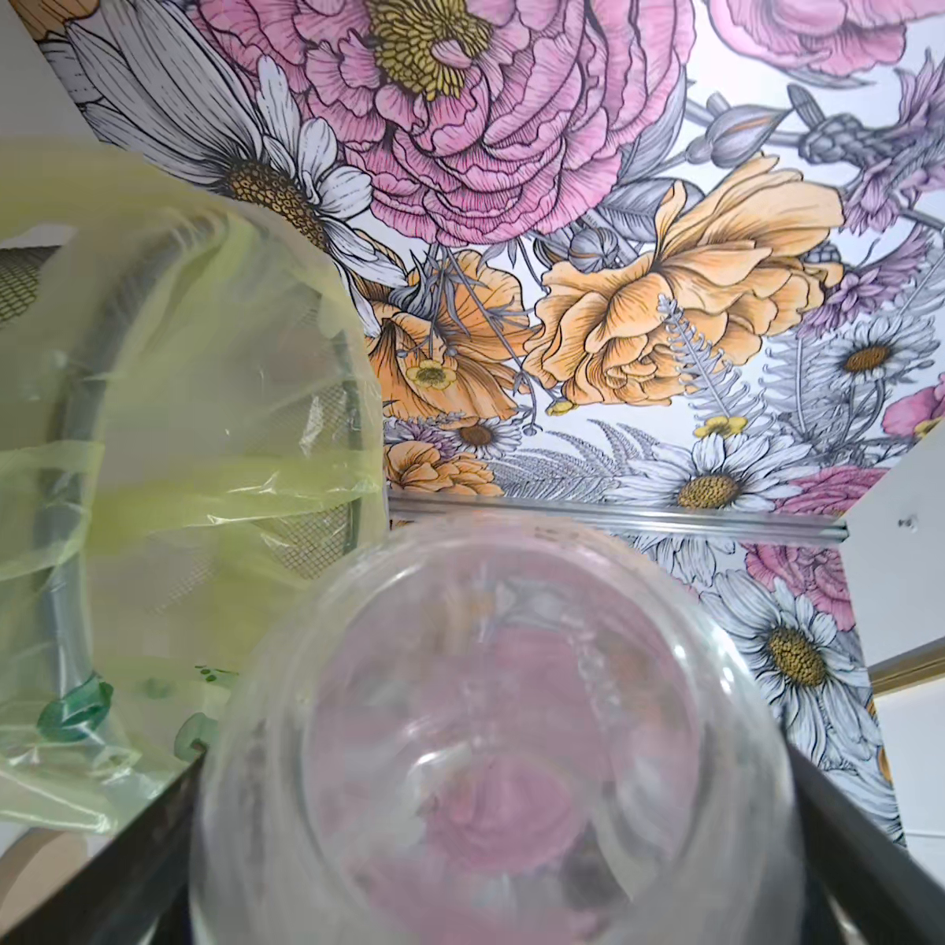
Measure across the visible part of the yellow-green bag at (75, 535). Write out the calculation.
True size ≈ 19.4 cm
Endpoints: (75, 143), (75, 828)
Size in the image = 828 - 143 = 685 px
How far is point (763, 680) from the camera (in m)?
0.88
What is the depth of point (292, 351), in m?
0.29
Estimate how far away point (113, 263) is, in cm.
15.4
